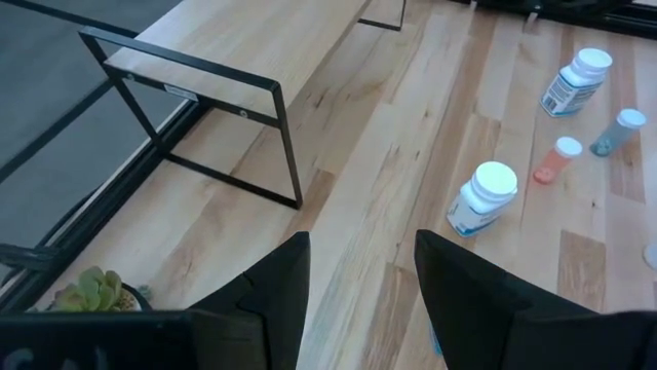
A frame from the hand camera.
(1) I'm curious how long the white bottle at (489, 190) is. Give it in millimeters. Tell me briefly.
Solution: It comes to about 89 millimetres.
(2) Would the white bottle at (489, 190) make it through a 80 millimetres-wide passage? Reply YES or NO.
Solution: YES
(3) Checking: how far is the cap at (567, 147) from the white bottle at (489, 190) (millimeters)? Tell me briefly.
Solution: Somewhere around 134 millimetres.
